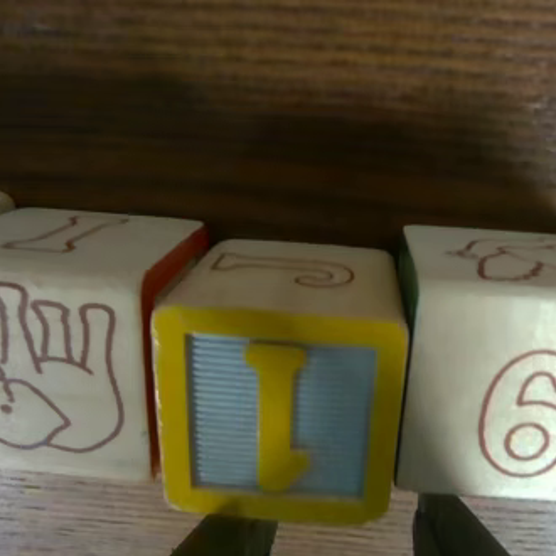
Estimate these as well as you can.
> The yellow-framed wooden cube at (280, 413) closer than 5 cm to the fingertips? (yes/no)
Yes.
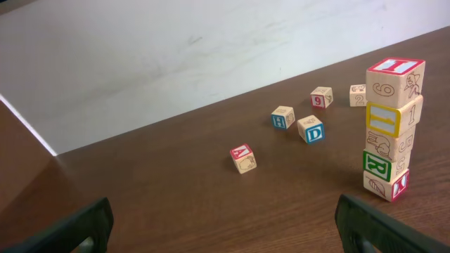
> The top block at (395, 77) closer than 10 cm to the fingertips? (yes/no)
No.
